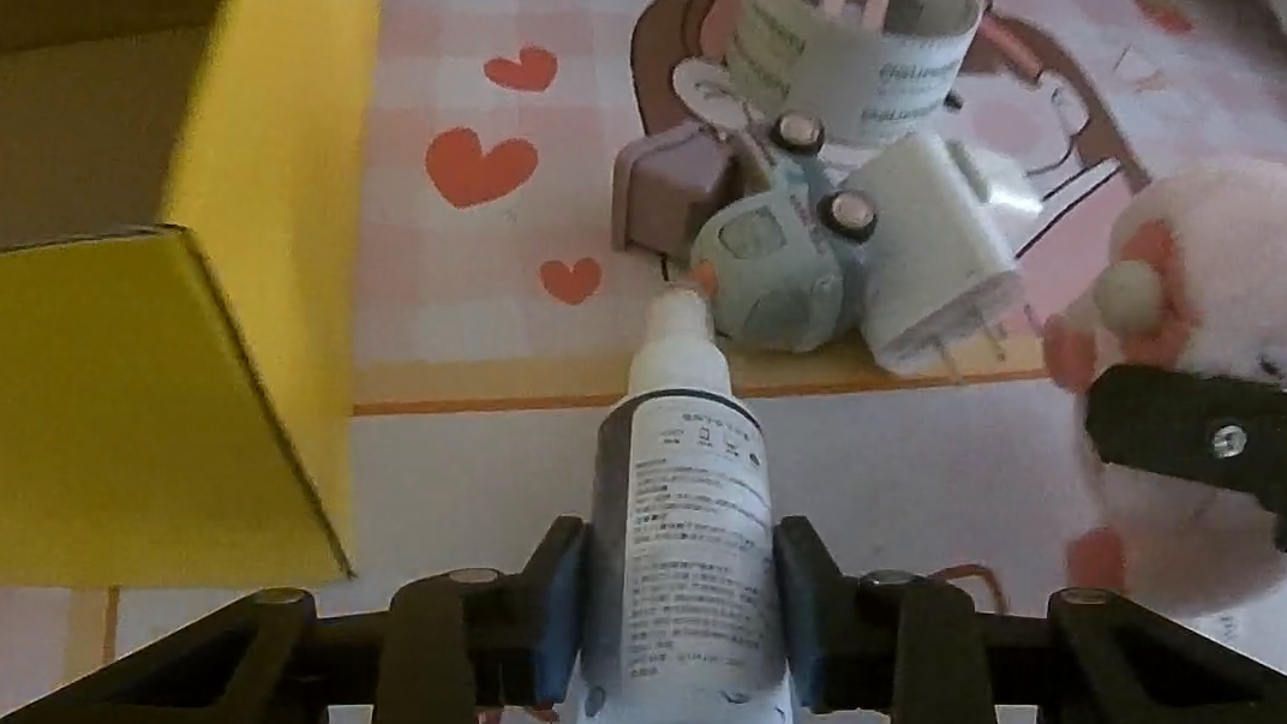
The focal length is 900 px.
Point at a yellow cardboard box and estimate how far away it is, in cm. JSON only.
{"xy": [88, 94], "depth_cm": 26.0}
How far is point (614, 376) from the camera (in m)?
0.231
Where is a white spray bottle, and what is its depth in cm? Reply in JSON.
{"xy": [688, 550], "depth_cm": 12.8}
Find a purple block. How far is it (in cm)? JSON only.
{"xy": [670, 190], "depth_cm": 23.2}
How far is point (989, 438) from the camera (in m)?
0.238
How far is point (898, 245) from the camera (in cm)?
22.8
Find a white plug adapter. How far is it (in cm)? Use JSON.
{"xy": [940, 250], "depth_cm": 22.2}
